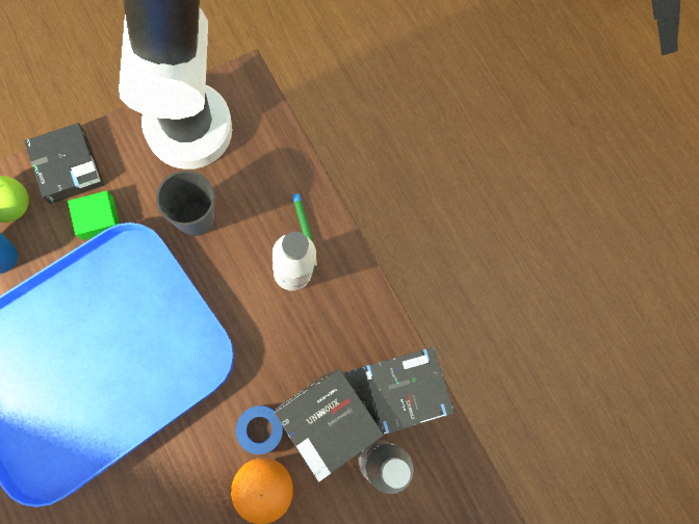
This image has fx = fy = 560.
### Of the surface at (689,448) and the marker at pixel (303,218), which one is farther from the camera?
The surface at (689,448).

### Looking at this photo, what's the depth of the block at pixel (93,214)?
0.716 metres.

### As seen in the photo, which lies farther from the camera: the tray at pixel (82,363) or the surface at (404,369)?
The tray at pixel (82,363).

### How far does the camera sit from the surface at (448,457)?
0.730 metres.

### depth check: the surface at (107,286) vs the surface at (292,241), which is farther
The surface at (107,286).

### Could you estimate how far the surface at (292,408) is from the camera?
0.514 metres.

